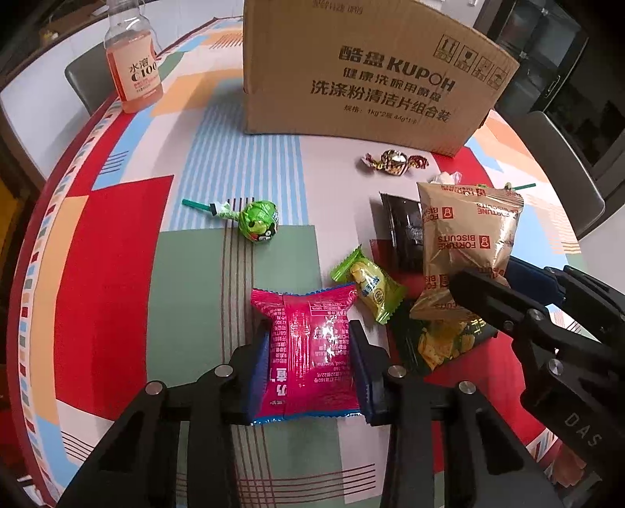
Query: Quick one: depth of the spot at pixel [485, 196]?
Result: 10.2 cm
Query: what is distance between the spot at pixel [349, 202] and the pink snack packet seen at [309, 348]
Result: 11.4 cm
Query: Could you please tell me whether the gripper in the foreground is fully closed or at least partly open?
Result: Partly open, around a packet
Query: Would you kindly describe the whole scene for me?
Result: Several wrapped snacks and sweets lie on a table with a colorful patterned cloth, along with a cardboard box and a bottle of pink liquid. Black gripper jaws reach in from the bottom, on either side of one of the packets, and another black gripper is at the right. Dark chairs stand around the table.
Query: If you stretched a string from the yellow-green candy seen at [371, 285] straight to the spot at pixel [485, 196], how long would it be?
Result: 8.5 cm
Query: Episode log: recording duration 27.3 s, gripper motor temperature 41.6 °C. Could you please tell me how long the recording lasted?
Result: 27.3 s
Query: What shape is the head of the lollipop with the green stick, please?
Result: Round, like a ball
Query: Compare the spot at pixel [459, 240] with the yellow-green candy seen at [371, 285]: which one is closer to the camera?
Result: the spot at pixel [459, 240]
